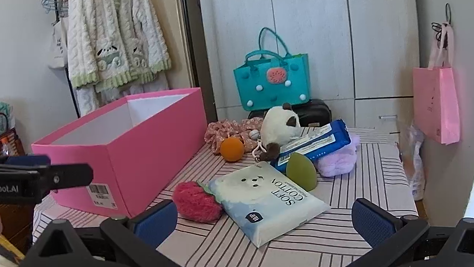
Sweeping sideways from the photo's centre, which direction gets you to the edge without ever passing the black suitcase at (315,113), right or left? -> left
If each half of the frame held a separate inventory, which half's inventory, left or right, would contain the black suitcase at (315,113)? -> right
